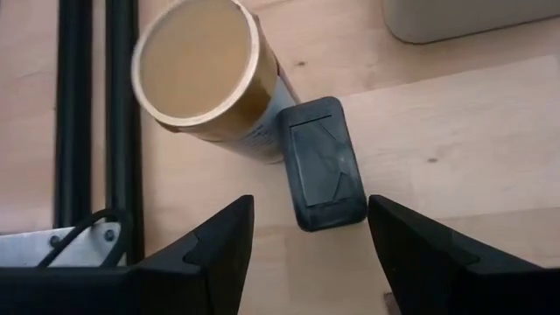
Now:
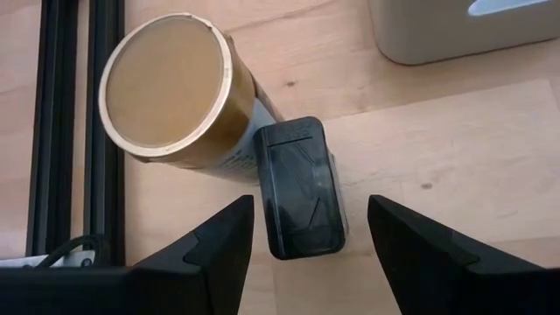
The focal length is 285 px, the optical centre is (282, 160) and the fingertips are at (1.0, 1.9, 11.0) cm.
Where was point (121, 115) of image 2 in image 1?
[152, 88]
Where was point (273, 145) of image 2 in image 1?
[295, 125]
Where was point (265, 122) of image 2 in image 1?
[285, 101]
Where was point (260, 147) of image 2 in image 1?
[283, 126]
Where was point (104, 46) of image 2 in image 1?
[123, 30]
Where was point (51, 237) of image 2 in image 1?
[75, 208]
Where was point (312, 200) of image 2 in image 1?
[335, 173]
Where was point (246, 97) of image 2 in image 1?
[270, 75]
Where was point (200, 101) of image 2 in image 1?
[228, 76]
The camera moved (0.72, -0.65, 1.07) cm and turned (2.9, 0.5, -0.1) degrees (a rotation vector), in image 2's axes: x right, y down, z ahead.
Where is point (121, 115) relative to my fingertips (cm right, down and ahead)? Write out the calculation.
Same point in image 1: (152, 88)
Lens distortion: small
Corrected for the turn = (152, 88) rotated by (-2.9, -0.5, 0.1) degrees = (151, 103)
Disparity in x = 151 − 121 = 30 px
Pixels from centre = 151 − 282 = -131 px
Depth = (focal length × move right − pixels from centre × move ahead) / disparity = (285 × 0.72 − (-131) × 1.07) / 30 = (205.2 − (-140.17)) / 30 = 345.37 / 30 = 11.5 cm
Right of the camera = (x − centre x) × depth / focal length = (121 − 282) × 11.5 / 285 = -6.5 cm
Down from the camera = (y − centre y) × depth / focal length = (115 − 160) × 11.5 / 285 = -1.8 cm
Offset = (right, down, depth) − fingertips = (-6.5, -1.8, 11.5) − (1.0, 1.9, 11.0) = (-7.5, -3.7, 0.5) cm
If I closed now, would that point be between the fingertips? no
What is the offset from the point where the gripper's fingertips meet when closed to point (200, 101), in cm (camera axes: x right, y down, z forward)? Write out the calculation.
Same point in image 1: (228, 76)
Lens distortion: small
Corrected for the turn = (228, 76) rotated by (-2.9, -0.5, 0.1) degrees = (226, 91)
Disparity in x = 226 − 200 = 26 px
Pixels from centre = 226 − 282 = -56 px
Depth = (focal length × move right − pixels from centre × move ahead) / disparity = (285 × 0.72 − (-56) × 1.07) / 26 = (205.2 − (-59.92)) / 26 = 265.12 / 26 = 10.2 cm
Right of the camera = (x − centre x) × depth / focal length = (200 − 282) × 10.2 / 285 = -2.9 cm
Down from the camera = (y − centre y) × depth / focal length = (101 − 160) × 10.2 / 285 = -2.1 cm
Offset = (right, down, depth) − fingertips = (-2.9, -2.1, 10.2) − (1.0, 1.9, 11.0) = (-3.9, -4.0, -0.8) cm
If I closed now, would that point be between the fingertips? no
